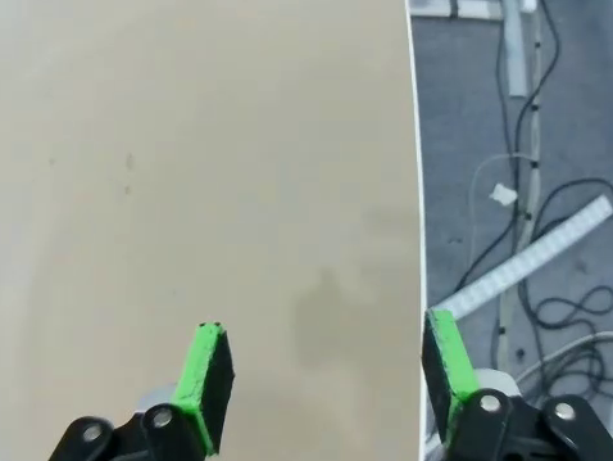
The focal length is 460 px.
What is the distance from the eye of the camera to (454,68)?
3.897ft

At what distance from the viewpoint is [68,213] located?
0.36m

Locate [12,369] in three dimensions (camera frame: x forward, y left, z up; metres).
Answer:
(0.359, 0.275, -0.128)

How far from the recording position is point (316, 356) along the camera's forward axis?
341 mm

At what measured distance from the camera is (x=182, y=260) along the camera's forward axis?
348 mm

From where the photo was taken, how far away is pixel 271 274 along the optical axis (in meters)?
0.34

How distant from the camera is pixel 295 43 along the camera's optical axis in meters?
0.34

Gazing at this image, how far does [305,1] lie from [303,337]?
26.2 centimetres

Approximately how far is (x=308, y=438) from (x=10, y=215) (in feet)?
1.06

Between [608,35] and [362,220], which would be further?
[608,35]

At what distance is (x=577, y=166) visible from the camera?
1.16 metres

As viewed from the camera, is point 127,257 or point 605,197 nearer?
point 127,257

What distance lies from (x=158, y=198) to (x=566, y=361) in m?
1.24

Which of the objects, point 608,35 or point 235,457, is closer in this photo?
point 235,457

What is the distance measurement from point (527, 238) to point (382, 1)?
1.01 m

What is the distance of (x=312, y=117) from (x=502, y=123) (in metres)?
1.01

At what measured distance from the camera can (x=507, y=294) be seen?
3.832 ft

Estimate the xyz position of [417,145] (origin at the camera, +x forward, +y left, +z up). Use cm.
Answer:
(33.3, -8.2, 6.3)

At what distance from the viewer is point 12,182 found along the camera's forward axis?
36.1cm

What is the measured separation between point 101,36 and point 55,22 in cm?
6.1

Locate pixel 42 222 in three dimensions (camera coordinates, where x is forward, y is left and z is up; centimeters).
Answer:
(35.8, 22.8, 0.7)
